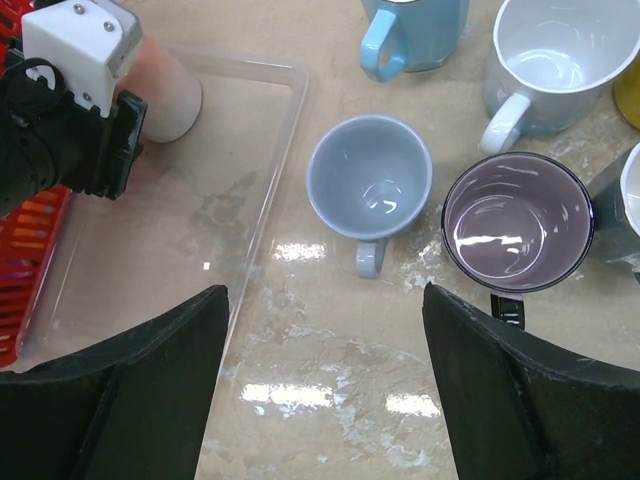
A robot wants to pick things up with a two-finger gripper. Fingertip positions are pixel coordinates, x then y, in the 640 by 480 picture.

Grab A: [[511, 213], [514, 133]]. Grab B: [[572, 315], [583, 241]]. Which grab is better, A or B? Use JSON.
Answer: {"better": "A", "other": "finger_hits_object"}

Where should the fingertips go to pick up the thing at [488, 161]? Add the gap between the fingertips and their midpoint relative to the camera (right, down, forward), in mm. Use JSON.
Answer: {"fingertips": [[491, 302], [500, 230]], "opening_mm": 50, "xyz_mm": [116, 14, 270]}

